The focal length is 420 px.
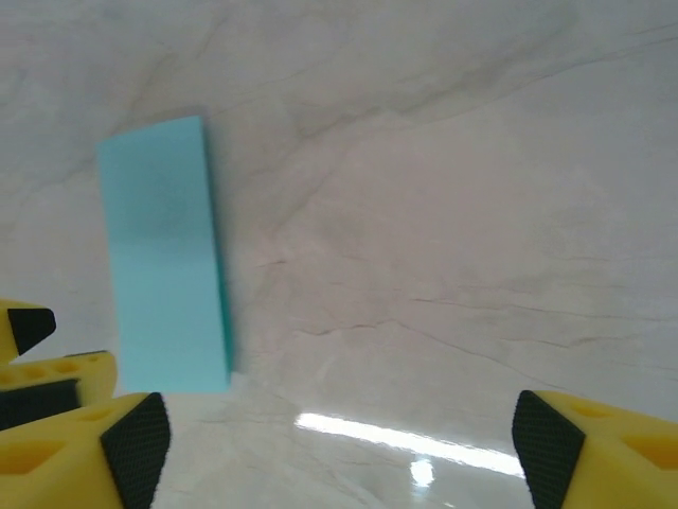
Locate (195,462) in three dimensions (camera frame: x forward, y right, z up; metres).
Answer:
(0.324, -0.109, -0.162)

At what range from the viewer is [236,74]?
28.5 cm

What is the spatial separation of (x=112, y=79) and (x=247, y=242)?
199 millimetres

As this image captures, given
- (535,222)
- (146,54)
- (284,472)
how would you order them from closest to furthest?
(535,222) → (284,472) → (146,54)

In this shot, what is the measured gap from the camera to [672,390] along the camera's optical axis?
0.180 m

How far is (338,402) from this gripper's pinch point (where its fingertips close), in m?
0.176

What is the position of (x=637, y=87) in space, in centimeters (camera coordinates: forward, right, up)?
(18.0, 13.2, 7.4)

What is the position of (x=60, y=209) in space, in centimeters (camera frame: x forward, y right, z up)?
(39.5, -26.1, 4.5)

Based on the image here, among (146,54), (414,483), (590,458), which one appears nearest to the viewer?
(590,458)

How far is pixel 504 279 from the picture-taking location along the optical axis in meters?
0.210

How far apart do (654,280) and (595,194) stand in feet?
0.147

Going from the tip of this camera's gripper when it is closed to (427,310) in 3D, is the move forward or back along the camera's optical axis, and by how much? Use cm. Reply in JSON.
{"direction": "forward", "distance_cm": 13.7}

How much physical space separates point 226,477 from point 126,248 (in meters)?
0.188

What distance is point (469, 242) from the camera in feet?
0.713

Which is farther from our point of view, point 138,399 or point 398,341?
point 398,341

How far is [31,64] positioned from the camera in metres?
0.406

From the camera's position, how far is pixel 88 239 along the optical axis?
1.232 feet

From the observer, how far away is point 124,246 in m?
0.318

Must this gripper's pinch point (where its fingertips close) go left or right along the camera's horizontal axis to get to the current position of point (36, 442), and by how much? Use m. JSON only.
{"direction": "left", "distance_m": 0.052}

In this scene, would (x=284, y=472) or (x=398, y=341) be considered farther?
(x=284, y=472)

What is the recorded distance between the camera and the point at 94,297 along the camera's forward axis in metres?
0.376

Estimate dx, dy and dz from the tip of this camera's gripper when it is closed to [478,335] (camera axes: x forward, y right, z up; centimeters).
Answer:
(12.5, 7.4, -0.7)

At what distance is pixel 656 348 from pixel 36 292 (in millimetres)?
508

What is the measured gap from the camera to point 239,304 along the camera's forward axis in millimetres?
294

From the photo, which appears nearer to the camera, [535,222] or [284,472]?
[535,222]

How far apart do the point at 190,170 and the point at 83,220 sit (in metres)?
0.149

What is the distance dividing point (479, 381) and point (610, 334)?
0.065 meters
